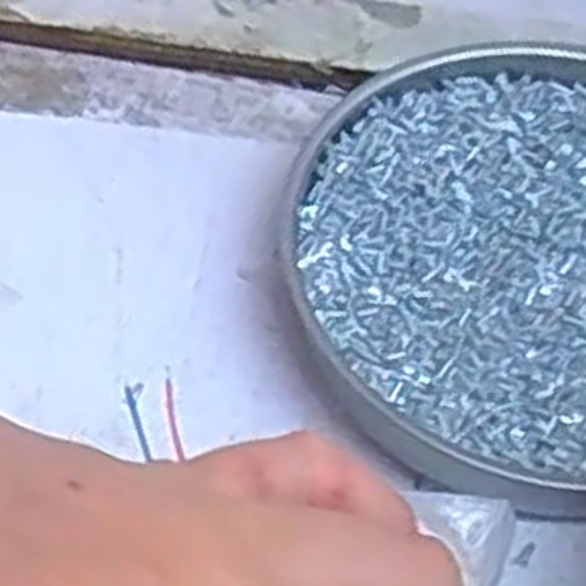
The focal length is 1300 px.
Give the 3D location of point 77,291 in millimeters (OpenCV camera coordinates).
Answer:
(-57, 0, 341)

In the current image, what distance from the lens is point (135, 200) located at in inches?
14.20

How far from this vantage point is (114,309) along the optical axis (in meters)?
0.34

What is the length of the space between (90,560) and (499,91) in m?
0.23

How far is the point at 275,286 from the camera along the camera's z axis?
0.35 metres

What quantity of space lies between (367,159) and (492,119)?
0.04 metres

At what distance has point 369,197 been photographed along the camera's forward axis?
0.35m

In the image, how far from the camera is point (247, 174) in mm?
371

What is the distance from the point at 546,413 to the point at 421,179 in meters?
0.07

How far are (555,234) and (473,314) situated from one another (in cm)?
3.6

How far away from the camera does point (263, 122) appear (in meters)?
0.39

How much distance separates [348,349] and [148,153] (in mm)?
89

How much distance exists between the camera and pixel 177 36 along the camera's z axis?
15.43 inches

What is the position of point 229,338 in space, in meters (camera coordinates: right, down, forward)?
(-0.016, 0.012, 0.337)

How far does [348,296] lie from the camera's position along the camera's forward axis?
34.1 cm

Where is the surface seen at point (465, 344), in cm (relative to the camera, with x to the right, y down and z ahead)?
(4.3, 1.3, 33.1)

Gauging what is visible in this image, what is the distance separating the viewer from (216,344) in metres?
0.34

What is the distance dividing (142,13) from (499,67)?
106 mm
